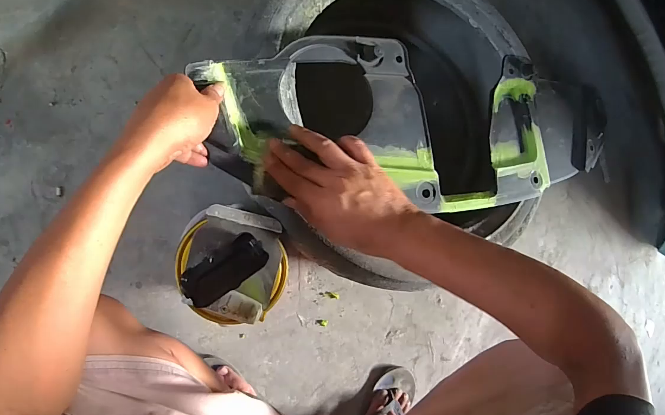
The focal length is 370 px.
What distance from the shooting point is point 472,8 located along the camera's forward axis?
551mm

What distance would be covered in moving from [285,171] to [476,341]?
0.643 metres

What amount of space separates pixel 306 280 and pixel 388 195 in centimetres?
33.3

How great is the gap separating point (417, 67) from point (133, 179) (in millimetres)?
651

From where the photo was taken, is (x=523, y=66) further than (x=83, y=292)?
Yes

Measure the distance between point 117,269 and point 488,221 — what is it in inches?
24.79

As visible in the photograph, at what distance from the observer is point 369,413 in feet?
2.174

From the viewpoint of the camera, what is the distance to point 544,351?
0.283 metres

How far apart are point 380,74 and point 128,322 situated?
0.420 m

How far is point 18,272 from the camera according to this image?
0.571 feet

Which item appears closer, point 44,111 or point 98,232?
point 98,232

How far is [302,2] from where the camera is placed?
454 millimetres

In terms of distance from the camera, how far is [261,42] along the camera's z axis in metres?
0.432

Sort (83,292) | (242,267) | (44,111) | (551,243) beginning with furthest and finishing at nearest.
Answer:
1. (551,243)
2. (44,111)
3. (242,267)
4. (83,292)

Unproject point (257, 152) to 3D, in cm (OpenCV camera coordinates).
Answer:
(-8.3, -6.2, 40.1)

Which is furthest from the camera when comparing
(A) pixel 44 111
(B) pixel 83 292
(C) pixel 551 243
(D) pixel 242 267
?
(C) pixel 551 243

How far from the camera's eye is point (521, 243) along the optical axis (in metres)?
0.796

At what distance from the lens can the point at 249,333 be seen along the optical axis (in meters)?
0.619

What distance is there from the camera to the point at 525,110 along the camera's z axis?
55.2 cm

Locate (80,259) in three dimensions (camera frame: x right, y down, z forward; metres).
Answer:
(-0.167, 0.033, 0.201)

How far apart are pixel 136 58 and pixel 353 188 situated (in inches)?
19.76

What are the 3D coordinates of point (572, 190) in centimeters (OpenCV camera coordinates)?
(69.3, -6.0, 87.7)
